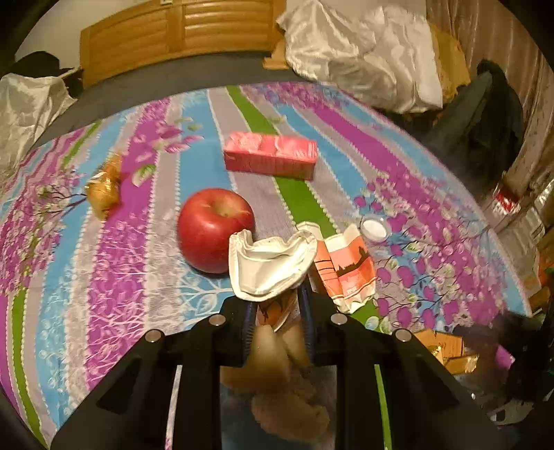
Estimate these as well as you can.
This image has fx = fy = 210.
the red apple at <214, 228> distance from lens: 175 millimetres
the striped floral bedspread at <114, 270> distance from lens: 181 millimetres
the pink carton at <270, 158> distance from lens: 283 millimetres
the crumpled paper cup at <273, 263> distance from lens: 110 millimetres
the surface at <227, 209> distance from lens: 186 millimetres
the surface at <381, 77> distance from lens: 800 millimetres
